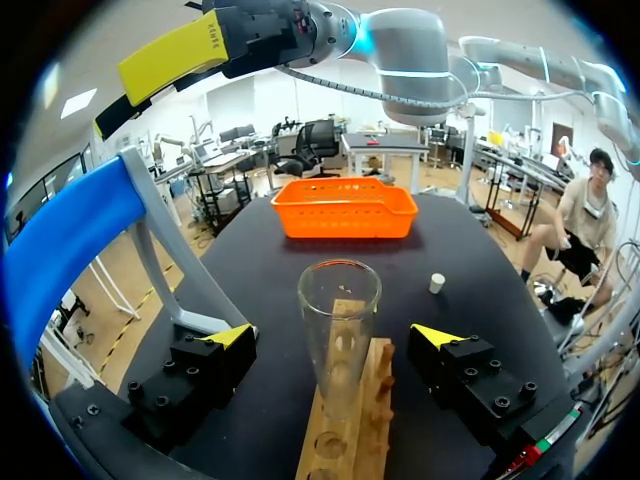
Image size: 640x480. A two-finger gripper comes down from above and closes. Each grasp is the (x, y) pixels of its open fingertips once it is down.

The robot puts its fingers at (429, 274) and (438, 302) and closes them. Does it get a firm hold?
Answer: Yes

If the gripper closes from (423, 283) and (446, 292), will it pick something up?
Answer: Yes

